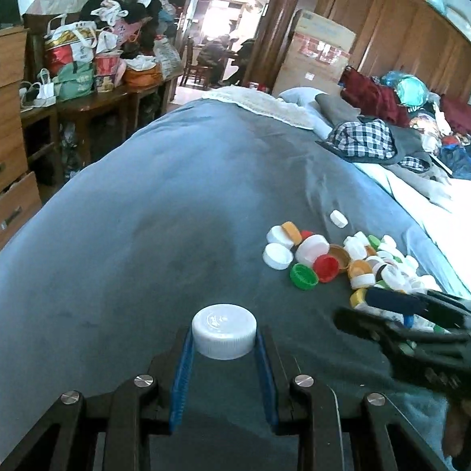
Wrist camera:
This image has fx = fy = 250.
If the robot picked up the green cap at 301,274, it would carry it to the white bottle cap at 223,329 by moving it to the left in the frame.
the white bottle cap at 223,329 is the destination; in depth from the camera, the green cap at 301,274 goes closer
